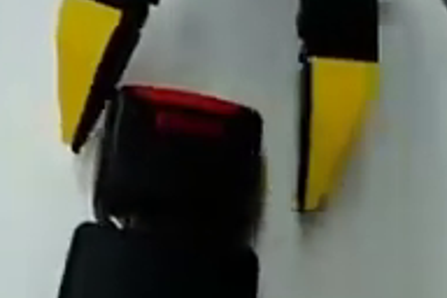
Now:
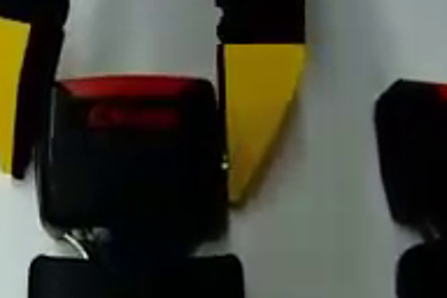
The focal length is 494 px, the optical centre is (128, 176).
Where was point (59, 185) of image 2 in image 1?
moved
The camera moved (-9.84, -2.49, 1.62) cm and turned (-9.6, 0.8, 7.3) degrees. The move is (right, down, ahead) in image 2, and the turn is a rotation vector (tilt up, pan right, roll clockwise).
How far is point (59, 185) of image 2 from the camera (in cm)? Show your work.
In image 1: it moved, so can't triangulate
Depth ≈ 12.4 cm
